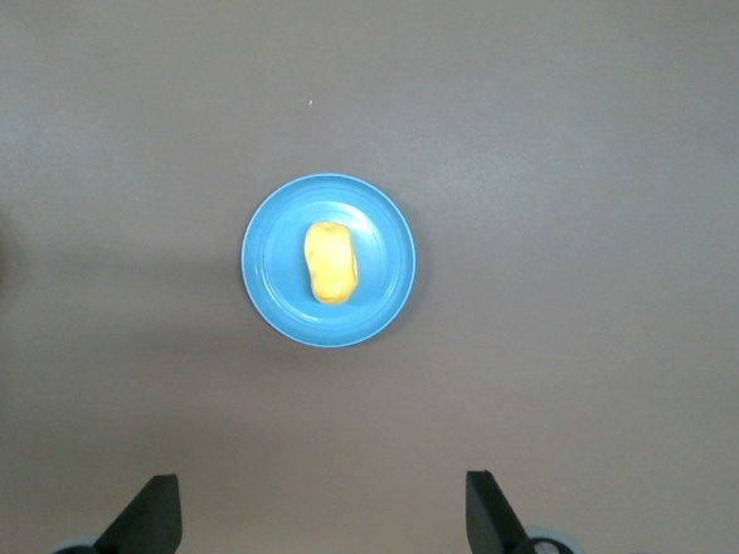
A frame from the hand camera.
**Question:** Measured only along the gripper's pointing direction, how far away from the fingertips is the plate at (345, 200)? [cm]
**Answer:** 40.1

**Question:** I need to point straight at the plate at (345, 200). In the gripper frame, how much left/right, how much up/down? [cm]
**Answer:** right 0.3, up 13.0

